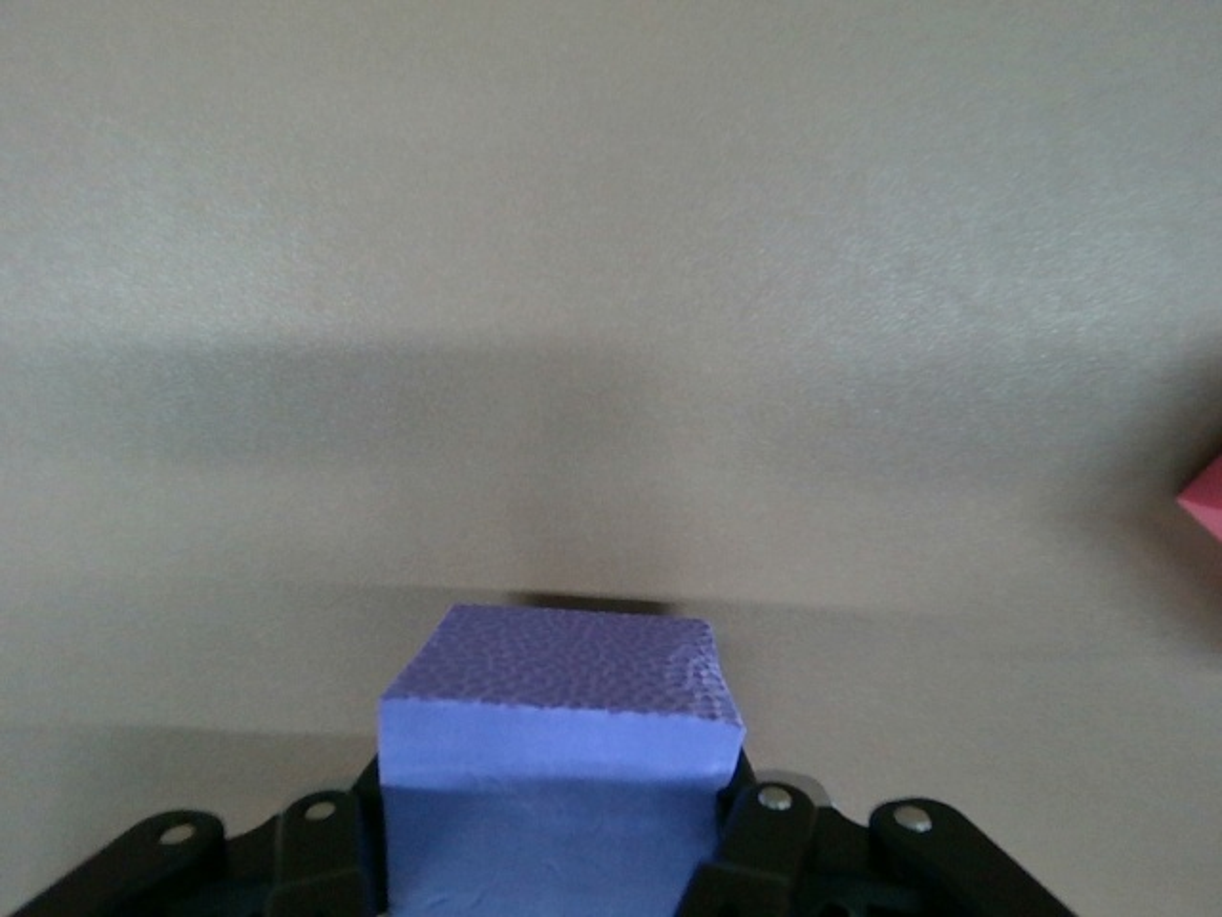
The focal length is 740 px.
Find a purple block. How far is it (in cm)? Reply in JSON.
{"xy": [558, 746], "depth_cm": 11.7}
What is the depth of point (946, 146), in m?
0.170
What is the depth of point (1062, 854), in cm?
19.6
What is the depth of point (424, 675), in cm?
12.7
